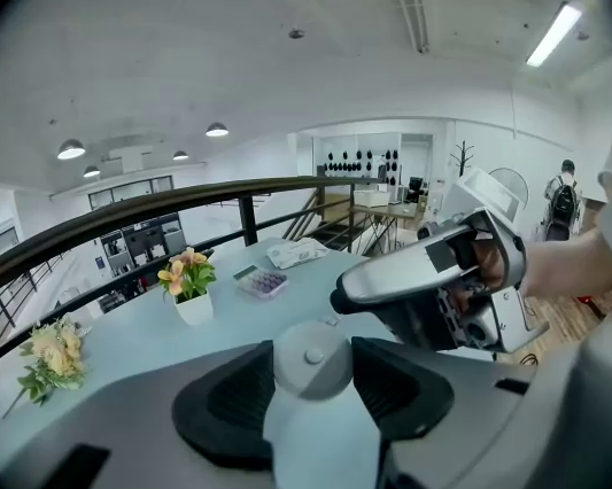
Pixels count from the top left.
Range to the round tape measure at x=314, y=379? Approx. 0.08 m
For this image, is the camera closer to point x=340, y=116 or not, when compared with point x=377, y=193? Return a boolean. False
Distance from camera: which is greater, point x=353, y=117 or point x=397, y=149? Point x=397, y=149
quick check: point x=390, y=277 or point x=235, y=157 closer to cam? Point x=390, y=277
